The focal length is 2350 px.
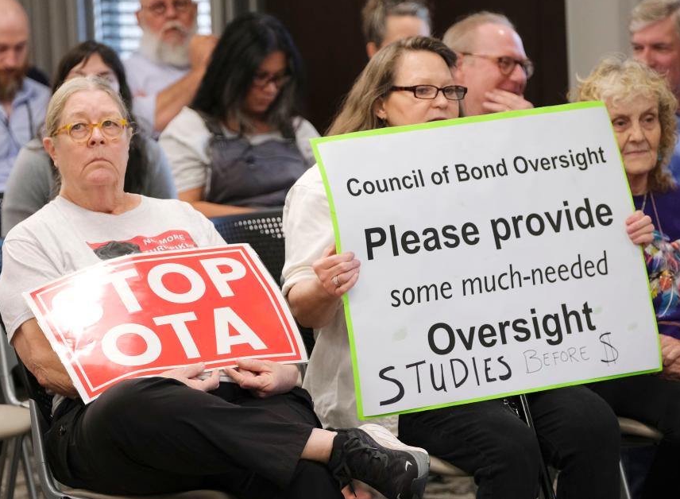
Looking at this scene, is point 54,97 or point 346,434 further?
point 54,97

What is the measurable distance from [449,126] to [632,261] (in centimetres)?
57

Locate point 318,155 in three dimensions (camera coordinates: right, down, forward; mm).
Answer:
(-46, -207, 5168)

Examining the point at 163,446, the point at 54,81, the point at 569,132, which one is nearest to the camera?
the point at 163,446

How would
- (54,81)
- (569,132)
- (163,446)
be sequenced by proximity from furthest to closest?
1. (54,81)
2. (569,132)
3. (163,446)

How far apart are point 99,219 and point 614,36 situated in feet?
23.2

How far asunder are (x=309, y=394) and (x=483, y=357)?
510mm

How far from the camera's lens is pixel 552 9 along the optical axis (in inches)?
519

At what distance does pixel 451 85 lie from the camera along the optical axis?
19.5 feet

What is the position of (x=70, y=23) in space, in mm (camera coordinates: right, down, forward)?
(-1648, -1381, 14352)

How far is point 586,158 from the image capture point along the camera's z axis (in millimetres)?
5590

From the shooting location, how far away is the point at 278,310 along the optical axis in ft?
17.5

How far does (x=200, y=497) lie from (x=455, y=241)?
86 cm

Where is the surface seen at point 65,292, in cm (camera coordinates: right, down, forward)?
(-59, 9, 509)

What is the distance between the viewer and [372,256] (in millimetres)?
5160

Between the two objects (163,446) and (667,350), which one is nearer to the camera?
(163,446)

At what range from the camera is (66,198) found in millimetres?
5805

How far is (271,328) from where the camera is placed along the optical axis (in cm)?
529

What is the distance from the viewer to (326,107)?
14.5 meters

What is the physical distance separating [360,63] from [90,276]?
30.5 ft

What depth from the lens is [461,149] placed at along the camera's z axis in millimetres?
5371

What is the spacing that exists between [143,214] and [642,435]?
4.48 ft

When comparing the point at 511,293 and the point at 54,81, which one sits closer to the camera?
the point at 511,293
